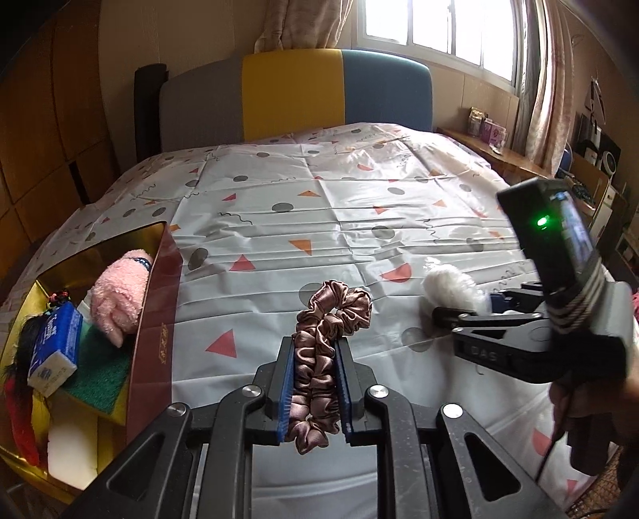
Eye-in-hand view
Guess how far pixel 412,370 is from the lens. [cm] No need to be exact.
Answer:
17
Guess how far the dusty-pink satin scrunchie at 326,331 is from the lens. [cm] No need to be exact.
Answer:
12
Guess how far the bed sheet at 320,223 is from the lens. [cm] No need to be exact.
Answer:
31
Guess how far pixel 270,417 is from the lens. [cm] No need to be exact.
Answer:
7
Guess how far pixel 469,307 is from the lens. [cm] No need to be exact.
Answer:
18
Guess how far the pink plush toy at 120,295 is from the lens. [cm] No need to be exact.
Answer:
13
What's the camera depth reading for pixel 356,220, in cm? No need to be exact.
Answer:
32
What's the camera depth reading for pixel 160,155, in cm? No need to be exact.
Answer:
65
